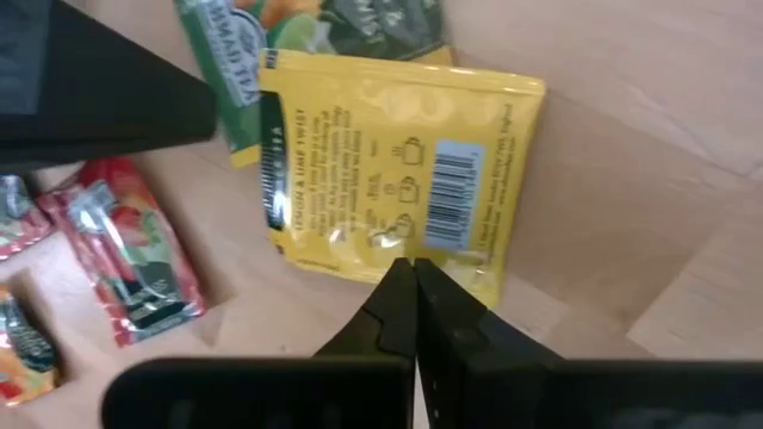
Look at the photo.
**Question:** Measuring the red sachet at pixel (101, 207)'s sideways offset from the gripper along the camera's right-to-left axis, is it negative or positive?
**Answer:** positive

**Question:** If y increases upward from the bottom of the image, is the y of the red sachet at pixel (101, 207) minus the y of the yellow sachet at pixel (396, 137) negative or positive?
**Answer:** negative

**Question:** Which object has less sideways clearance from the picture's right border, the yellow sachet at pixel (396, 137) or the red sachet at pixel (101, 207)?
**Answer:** the yellow sachet

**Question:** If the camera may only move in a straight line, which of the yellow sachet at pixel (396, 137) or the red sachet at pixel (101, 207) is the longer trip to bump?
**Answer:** the red sachet

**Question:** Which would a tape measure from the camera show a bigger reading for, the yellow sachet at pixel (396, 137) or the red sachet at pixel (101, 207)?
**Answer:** the red sachet

